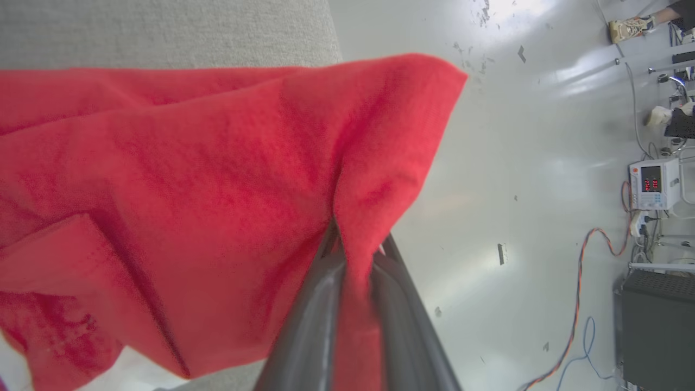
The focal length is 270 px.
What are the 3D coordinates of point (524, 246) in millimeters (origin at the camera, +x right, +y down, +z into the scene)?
(356, 108, 538)

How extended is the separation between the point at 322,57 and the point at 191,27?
0.281ft

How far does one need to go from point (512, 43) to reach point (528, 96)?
9.4cm

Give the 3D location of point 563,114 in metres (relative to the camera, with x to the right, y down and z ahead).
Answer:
(0.445, -0.163, 0.544)

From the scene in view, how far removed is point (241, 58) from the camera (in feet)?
0.558

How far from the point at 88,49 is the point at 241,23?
0.084 metres

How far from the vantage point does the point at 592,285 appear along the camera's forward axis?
727 mm

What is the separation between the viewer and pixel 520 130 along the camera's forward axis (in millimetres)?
448

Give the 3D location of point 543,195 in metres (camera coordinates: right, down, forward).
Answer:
(0.389, 0.004, 0.529)

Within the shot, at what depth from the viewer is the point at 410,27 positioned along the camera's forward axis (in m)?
0.255

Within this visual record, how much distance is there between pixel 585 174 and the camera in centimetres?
67.4

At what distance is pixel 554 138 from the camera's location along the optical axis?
0.521 meters

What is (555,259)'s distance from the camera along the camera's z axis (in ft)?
1.995

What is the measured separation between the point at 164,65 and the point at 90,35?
3.4 centimetres

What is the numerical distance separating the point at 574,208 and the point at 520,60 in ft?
1.337

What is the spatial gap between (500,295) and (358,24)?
52.5 centimetres

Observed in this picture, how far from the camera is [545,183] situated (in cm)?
53.3

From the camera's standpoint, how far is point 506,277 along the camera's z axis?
511 millimetres

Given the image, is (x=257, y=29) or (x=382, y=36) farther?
(x=382, y=36)
